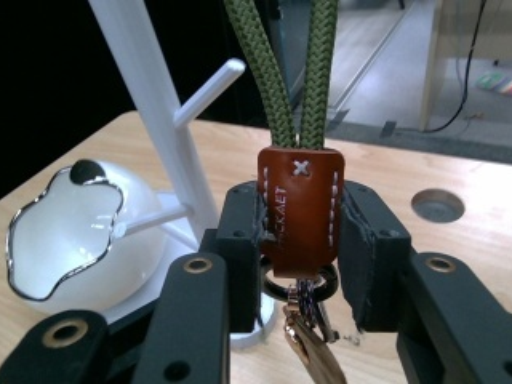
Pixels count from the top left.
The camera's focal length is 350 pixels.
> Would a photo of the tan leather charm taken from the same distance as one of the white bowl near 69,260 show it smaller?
yes
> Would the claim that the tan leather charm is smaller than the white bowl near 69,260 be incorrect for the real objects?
no
